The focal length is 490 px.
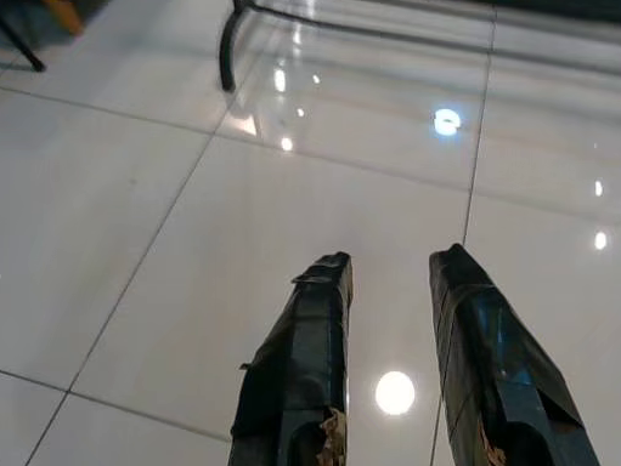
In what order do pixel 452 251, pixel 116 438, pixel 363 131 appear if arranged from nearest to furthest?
pixel 452 251 < pixel 116 438 < pixel 363 131

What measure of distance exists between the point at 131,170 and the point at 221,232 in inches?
9.11

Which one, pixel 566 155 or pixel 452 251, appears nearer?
pixel 452 251

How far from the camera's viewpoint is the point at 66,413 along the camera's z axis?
0.746 metres

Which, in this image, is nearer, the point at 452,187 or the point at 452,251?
the point at 452,251

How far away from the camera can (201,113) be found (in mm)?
1020

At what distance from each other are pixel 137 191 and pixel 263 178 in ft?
0.763

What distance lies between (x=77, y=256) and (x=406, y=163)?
0.616 meters

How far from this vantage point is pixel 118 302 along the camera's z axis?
0.826m

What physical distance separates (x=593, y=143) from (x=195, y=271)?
31.79 inches

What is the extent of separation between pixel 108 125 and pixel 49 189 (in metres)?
0.174

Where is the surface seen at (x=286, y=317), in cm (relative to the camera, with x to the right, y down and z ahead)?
(-0.4, 1.4, 8.1)

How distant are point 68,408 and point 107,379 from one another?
6.2cm

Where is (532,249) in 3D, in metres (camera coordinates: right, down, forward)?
(0.390, 0.029, 0.835)

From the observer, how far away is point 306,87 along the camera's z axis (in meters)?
1.046

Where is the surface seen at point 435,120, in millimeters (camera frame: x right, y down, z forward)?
(260, -233, 987)

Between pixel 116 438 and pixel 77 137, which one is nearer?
pixel 116 438

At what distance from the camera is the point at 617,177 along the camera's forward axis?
0.899 m

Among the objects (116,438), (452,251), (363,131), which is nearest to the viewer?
(452,251)

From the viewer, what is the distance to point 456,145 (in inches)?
37.52

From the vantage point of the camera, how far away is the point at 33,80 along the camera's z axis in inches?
42.62

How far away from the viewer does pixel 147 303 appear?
0.822 m

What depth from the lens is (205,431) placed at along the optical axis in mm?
720
